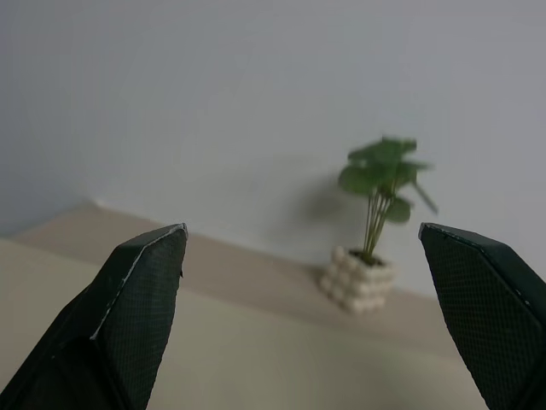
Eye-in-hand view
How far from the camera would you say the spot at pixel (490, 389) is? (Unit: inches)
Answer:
The depth is 3 inches.
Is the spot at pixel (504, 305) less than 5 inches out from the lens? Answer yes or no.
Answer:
yes
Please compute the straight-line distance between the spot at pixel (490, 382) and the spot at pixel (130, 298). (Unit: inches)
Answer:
About 3 inches, straight-line.
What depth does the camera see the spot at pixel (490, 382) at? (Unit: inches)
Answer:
Somewhere near 3 inches.
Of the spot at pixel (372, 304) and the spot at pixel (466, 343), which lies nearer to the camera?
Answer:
The nearer one is the spot at pixel (466, 343).
